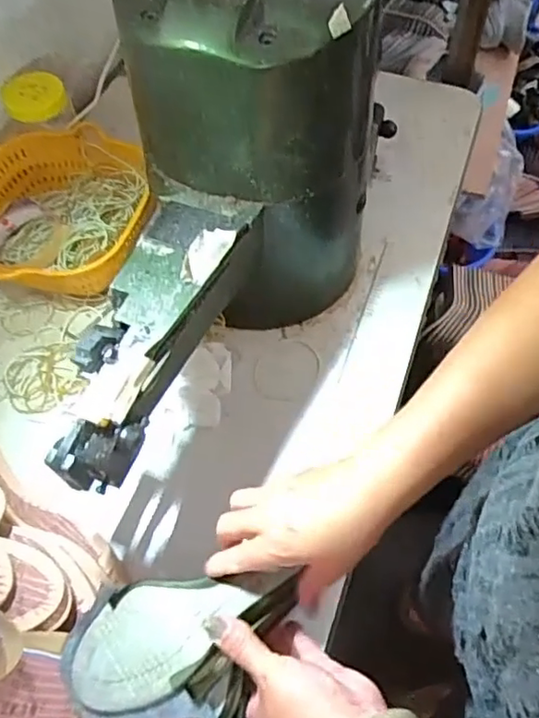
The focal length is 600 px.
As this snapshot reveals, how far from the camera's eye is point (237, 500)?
1.567 feet

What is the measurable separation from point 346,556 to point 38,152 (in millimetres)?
590

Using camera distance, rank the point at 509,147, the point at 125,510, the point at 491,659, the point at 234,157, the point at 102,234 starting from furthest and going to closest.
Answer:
1. the point at 509,147
2. the point at 102,234
3. the point at 125,510
4. the point at 234,157
5. the point at 491,659

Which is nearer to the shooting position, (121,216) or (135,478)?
(135,478)

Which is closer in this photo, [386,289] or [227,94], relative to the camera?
[227,94]

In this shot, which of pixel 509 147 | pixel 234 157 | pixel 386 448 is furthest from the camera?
pixel 509 147

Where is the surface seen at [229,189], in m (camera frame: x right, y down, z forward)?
(-0.033, -0.141, 0.501)

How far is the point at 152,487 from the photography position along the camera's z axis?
0.575 meters

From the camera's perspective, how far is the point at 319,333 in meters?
0.661

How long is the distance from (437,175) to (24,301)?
530 mm

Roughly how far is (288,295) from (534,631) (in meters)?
0.431

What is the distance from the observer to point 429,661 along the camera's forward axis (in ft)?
3.677

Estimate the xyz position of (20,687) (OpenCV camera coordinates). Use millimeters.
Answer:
(-187, 247, 464)

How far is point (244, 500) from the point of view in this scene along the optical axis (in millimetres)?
474

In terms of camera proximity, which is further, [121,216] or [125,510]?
[121,216]

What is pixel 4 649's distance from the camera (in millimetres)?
442

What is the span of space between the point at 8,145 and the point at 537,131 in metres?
1.487

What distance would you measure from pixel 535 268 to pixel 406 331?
0.923ft

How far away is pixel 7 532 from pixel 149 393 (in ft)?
0.617

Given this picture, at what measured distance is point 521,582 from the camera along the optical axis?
277mm

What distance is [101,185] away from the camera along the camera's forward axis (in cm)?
69.9

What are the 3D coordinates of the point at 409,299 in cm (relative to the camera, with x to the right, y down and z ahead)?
(15.9, -6.8, 67.9)

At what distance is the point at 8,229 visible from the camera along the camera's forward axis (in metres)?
0.661
